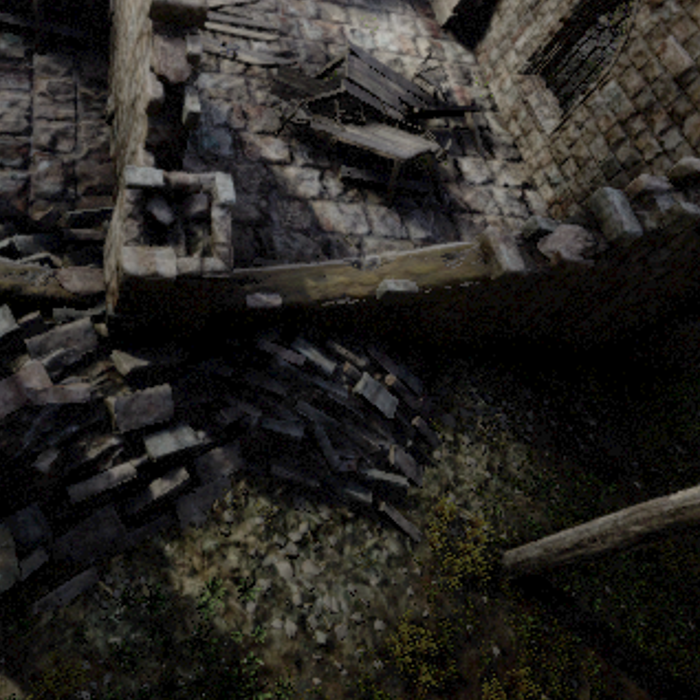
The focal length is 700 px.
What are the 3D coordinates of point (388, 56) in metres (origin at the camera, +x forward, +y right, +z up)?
(16.97, 0.91, 7.25)

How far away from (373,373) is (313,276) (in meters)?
1.83

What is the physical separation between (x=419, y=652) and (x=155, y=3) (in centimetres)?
906

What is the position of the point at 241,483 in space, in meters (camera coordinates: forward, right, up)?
(9.98, -1.57, -1.79)

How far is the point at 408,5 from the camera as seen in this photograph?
60.7 feet

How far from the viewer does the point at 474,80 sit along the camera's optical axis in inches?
702

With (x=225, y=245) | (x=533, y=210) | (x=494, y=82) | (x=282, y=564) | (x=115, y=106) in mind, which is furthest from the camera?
(x=494, y=82)

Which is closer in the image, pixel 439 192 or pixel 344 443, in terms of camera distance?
pixel 344 443

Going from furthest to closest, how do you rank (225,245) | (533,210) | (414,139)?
1. (533,210)
2. (414,139)
3. (225,245)

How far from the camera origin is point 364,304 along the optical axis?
433 inches

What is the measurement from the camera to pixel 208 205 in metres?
8.82

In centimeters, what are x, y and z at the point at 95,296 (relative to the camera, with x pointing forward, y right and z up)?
(930, -353, 74)

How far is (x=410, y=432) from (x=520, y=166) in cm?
806

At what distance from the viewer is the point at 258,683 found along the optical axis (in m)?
8.77

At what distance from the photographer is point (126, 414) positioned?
880 centimetres

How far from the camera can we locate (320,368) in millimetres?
10728

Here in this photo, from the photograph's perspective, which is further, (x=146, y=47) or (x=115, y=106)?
(x=115, y=106)

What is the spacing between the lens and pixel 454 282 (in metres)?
11.2

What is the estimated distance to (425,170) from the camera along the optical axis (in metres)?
15.2

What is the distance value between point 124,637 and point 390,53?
14207 millimetres

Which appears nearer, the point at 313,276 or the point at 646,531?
the point at 646,531

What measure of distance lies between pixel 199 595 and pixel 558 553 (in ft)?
15.1

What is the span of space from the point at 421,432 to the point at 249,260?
3917mm
